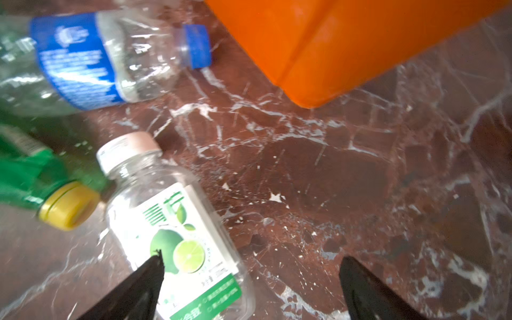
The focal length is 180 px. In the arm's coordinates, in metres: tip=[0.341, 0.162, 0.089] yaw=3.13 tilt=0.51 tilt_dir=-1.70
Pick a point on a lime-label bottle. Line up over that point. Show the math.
Lime-label bottle: at (177, 230)
Where the gripper would land: (241, 220)
Error right in the picture ≈ -0.049 m
Error up in the picture ≈ 0.004 m
Picture right, in the arm's axes = (cos(yaw), sin(yaw)) = (cos(3.13), sin(3.13)) = (-1.000, 0.012)
Picture up, in the arm's axes = (-sin(yaw), cos(yaw)) = (-0.012, -1.000)
Move = error right × picture right + error up × picture up = -0.049 × (-1.000, 0.012) + 0.004 × (-0.012, -1.000) = (0.049, -0.005) m
Goal = tip + move = (0.341, 0.162) + (0.049, -0.005) = (0.390, 0.157) m
Distance to move = √(0.049² + (-0.005)²) = 0.049 m
Lined up before moving (within 0.02 m)? 0.049 ≥ 0.02, so no
